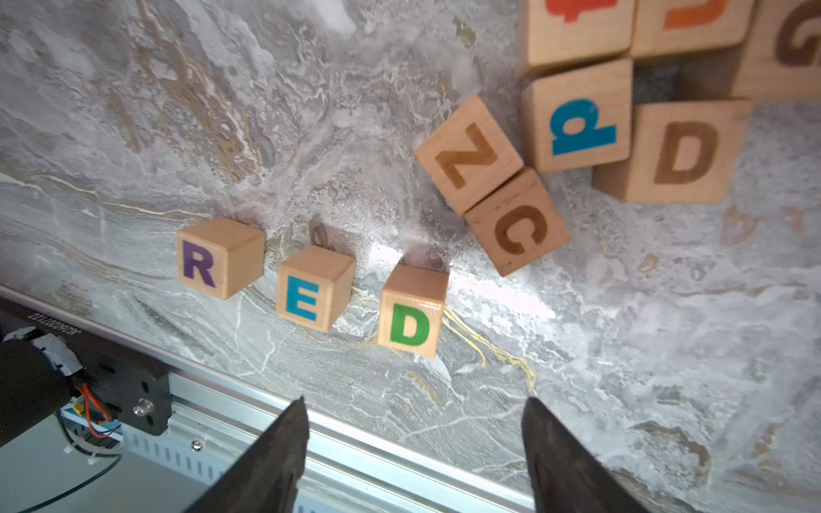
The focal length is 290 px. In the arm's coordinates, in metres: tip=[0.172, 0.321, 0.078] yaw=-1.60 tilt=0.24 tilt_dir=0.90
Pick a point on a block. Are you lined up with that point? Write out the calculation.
Block: pixel (517, 225)
Going straight down, the gripper lands at: (429, 337)
Error right in the image ≈ 0.032 m
Error up in the image ≈ 0.053 m
Image right, in the arm's axes = (cos(yaw), sin(yaw)) = (cos(-1.60), sin(-1.60)) = (-0.029, -1.000)
Image up, in the arm's axes = (-sin(yaw), cos(yaw)) = (1.000, -0.029)
Move = error right · image right + error up · image up = 0.032 · (-0.029, -1.000) + 0.053 · (1.000, -0.029) = (0.052, -0.034) m
Target = tip + move = (0.172, 0.321) + (0.052, -0.034) = (0.224, 0.287) m
Length of the move = √(0.052² + (-0.034)²) = 0.062 m
Lined up (within 0.02 m)? 0.062 ≥ 0.02, so no
